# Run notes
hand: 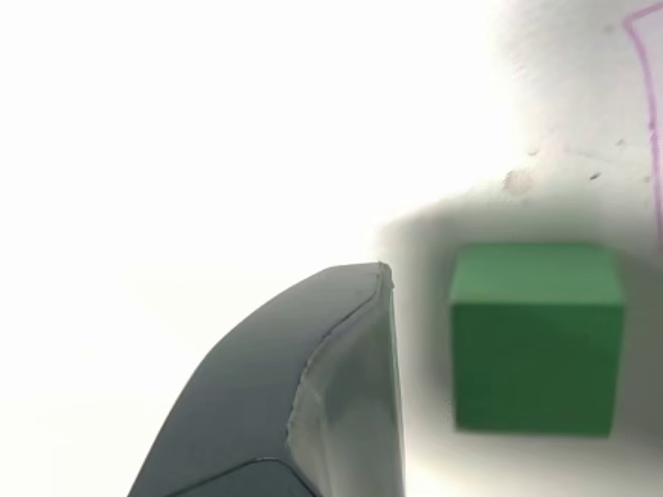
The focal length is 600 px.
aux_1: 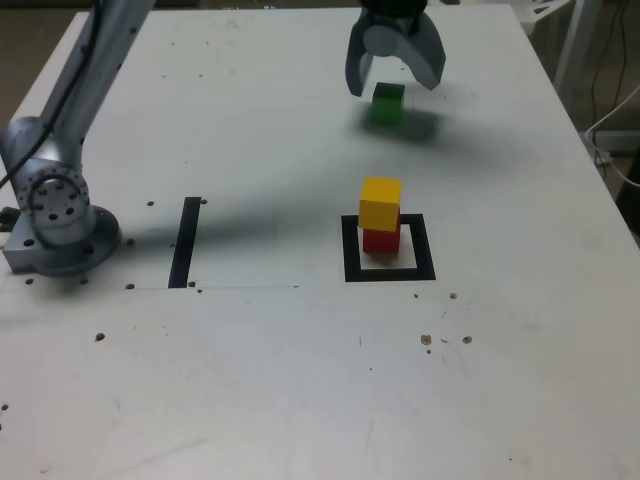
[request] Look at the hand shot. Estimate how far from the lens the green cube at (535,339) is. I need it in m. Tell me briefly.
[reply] I'd say 0.143 m.
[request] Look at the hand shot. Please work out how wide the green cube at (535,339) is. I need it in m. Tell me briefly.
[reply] Somewhere near 0.040 m.
